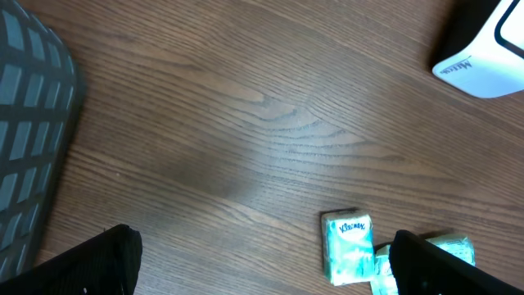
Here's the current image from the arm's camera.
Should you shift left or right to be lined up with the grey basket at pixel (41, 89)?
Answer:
Left
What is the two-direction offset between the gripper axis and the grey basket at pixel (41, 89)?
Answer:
Left: 15.5 cm / up: 2.8 cm
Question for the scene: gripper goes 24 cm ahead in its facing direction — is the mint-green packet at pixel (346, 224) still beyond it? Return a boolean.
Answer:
False
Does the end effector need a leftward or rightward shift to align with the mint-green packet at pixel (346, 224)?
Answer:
Right
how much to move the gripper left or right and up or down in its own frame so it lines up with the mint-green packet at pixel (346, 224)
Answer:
Right: 9.0 cm / down: 12.7 cm
